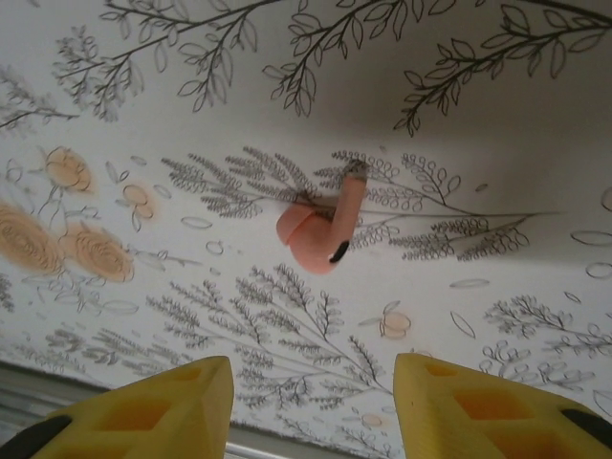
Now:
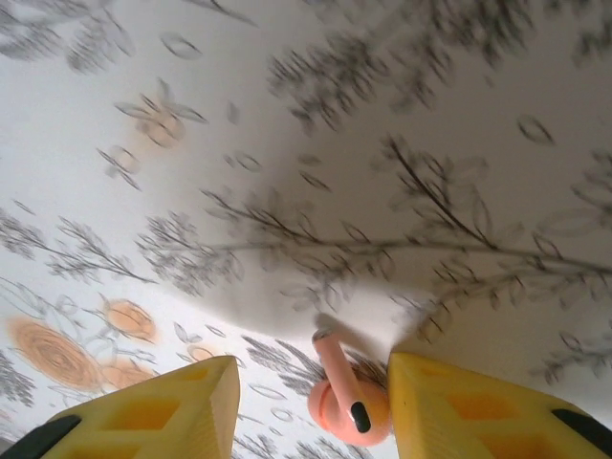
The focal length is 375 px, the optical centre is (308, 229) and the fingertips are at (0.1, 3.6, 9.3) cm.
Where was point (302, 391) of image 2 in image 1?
[222, 211]
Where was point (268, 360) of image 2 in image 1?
[186, 182]
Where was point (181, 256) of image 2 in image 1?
[89, 77]
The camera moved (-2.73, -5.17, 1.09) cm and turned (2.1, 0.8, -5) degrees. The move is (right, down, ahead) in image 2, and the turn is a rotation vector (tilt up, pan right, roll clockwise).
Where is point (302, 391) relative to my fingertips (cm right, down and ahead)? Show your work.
Same point in image 1: (222, 211)
Lens distortion: small
Without the rotation = (222, 211) rotated by (-2.1, -0.8, 5) degrees = (218, 217)
Disparity in y = 217 - 391 = -174 px
Pixels from centre = 217 - 229 = -12 px
Depth = (focal length * move down - pixels from centre * move ahead) / disparity = (375 * (-5.17) - (-12) * 1.09) / (-174) = (-1938.75 - (-13.08)) / (-174) = -1925.67 / (-174) = 11.1 cm
Right of the camera = (x - centre x) * depth / focal length = (302 - 308) * 11.1 / 375 = -0.2 cm
Down from the camera = (y - centre y) * depth / focal length = (391 - 229) * 11.1 / 375 = 4.8 cm
From the fingertips = (right, down, depth) - fingertips = (-0.2, 4.8, 11.1) - (0.1, 3.6, 9.3) = (-0.3, 1.2, 1.8) cm
If I closed now, would that point be between the fingertips? no
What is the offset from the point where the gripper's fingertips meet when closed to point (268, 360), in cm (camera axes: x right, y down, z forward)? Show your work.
Same point in image 1: (186, 182)
Lens distortion: small
Without the rotation = (186, 182) rotated by (-2.1, -0.8, 5) degrees = (185, 185)
Disparity in y = 185 - 360 = -175 px
Pixels from centre = 185 - 229 = -44 px
Depth = (focal length * move down - pixels from centre * move ahead) / disparity = (375 * (-5.17) - (-44) * 1.09) / (-175) = (-1938.75 - (-47.96)) / (-175) = -1890.79 / (-175) = 10.8 cm
Right of the camera = (x - centre x) * depth / focal length = (268 - 308) * 10.8 / 375 = -1.2 cm
Down from the camera = (y - centre y) * depth / focal length = (360 - 229) * 10.8 / 375 = 3.8 cm
From the fingertips = (right, down, depth) - fingertips = (-1.2, 3.8, 10.8) - (0.1, 3.6, 9.3) = (-1.3, 0.2, 1.5) cm
If I closed now, would that point be between the fingertips? maybe
